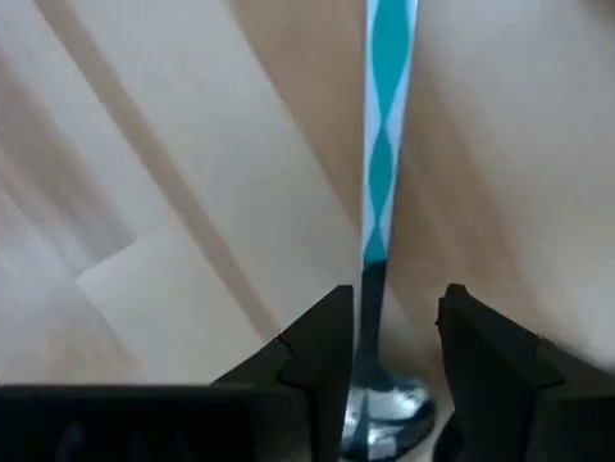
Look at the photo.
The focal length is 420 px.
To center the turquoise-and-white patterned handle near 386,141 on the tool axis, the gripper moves 0.2 cm to the left and 4.1 cm up.
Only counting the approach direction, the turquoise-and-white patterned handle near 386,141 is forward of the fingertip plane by 1.0 cm.
